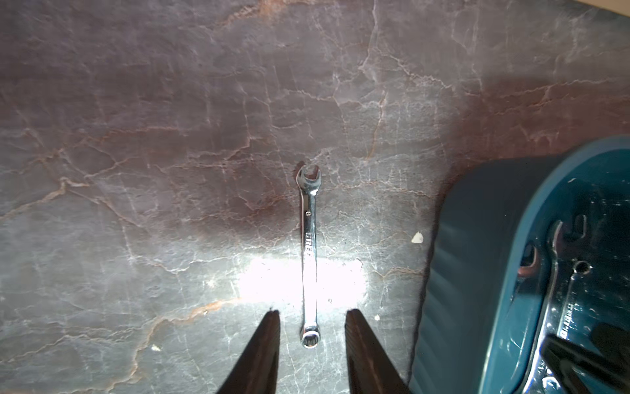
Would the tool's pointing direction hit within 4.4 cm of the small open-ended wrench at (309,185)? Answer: yes
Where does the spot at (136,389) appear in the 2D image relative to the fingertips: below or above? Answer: below
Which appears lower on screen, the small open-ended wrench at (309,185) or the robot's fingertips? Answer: the robot's fingertips
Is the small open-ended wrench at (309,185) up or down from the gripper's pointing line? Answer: up
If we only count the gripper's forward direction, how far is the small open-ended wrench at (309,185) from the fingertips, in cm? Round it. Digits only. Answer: 7
